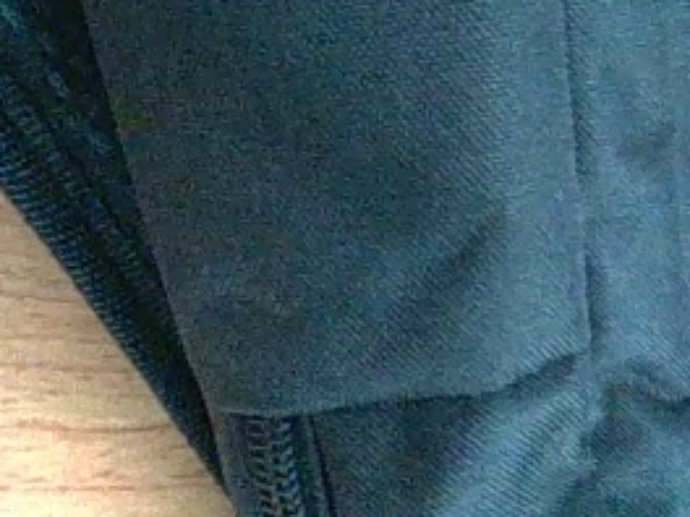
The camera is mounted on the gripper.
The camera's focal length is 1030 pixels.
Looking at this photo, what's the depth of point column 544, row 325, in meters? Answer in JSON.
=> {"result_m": 0.122}
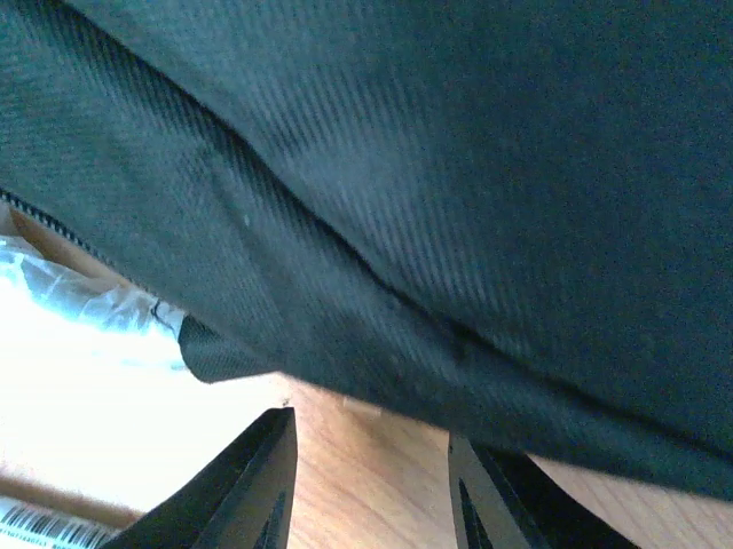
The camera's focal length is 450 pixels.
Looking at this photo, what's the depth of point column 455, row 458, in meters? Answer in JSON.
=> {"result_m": 0.086}
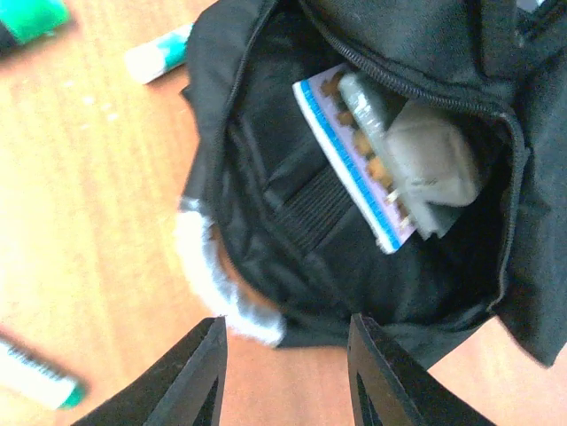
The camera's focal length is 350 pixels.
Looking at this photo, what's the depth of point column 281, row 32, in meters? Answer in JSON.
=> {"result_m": 0.266}
